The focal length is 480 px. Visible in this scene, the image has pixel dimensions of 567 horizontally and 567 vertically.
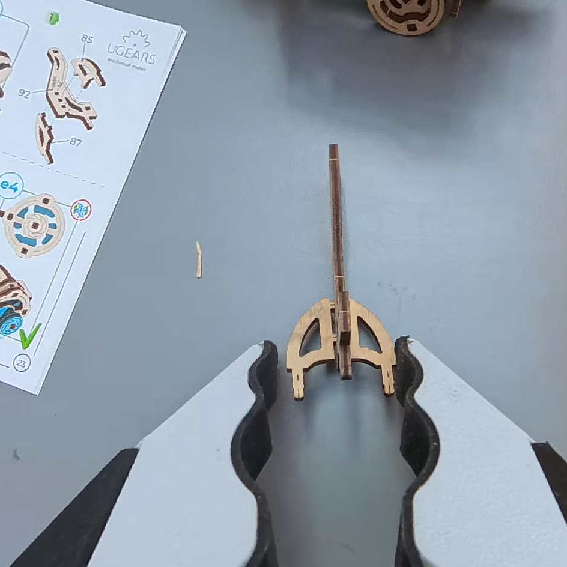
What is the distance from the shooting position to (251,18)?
20.2 centimetres

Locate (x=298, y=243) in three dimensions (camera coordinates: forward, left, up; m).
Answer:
(0.172, -0.007, 0.011)

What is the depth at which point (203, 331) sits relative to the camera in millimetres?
169

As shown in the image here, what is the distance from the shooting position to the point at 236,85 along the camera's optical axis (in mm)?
195

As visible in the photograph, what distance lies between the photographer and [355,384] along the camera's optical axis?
15.3 centimetres

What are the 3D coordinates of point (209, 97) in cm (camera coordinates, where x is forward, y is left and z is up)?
(19.6, 2.3, 6.2)

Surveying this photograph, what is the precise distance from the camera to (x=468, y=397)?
0.328 ft

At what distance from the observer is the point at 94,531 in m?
0.074

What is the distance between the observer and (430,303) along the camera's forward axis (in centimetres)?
15.7

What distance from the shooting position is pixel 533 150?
0.543 feet

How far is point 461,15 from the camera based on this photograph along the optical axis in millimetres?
186
